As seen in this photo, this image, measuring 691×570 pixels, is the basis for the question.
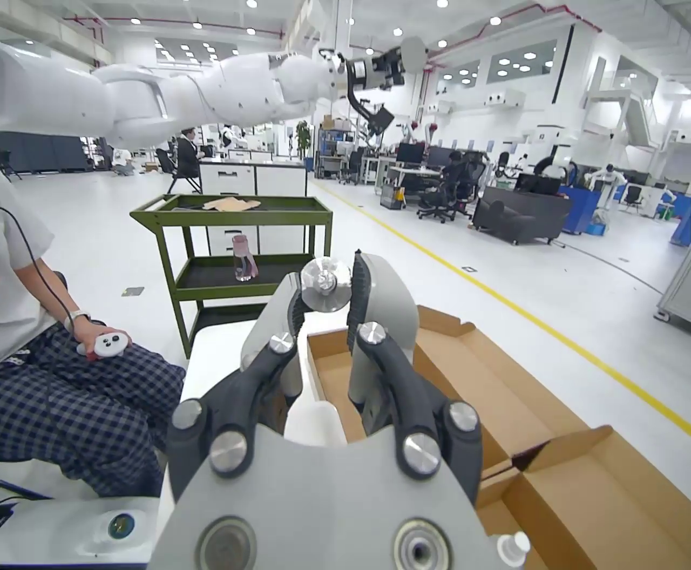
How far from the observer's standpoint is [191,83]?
445 mm

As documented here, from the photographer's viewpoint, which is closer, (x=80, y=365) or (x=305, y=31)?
(x=80, y=365)

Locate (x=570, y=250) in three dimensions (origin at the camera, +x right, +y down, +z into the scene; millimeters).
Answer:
(3040, -316, 3156)

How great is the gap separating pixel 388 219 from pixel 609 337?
2850 mm

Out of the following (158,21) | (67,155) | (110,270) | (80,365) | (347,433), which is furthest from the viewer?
(158,21)

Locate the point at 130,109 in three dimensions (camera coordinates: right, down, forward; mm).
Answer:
(-340, -274, 404)

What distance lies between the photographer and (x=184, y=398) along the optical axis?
0.478 metres

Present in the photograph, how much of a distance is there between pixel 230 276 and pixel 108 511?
0.923 m

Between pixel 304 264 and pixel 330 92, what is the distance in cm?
100.3

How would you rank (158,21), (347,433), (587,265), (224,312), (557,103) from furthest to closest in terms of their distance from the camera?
(158,21) → (557,103) → (587,265) → (224,312) → (347,433)

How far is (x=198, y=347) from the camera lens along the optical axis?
58.9 centimetres

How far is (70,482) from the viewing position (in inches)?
20.56

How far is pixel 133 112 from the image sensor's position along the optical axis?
0.407 metres

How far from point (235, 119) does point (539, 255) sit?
3.578 metres

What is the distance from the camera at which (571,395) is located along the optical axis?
1.195 meters

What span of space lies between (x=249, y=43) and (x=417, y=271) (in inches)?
272.93

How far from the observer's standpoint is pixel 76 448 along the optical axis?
468 mm

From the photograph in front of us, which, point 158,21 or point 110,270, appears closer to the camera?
point 110,270

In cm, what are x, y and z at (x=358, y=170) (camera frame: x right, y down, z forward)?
(50.4, -242.0, 596.0)

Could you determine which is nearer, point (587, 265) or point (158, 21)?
point (587, 265)

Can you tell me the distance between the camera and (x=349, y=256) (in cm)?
262.1

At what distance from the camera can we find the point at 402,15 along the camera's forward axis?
178.92 inches

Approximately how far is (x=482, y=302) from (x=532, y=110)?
444.6 centimetres
